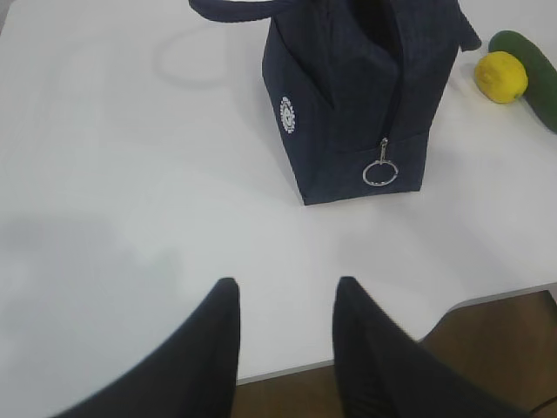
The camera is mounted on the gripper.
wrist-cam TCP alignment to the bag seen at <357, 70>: right 0.05 m, up 0.05 m
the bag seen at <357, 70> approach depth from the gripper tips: 0.22 m
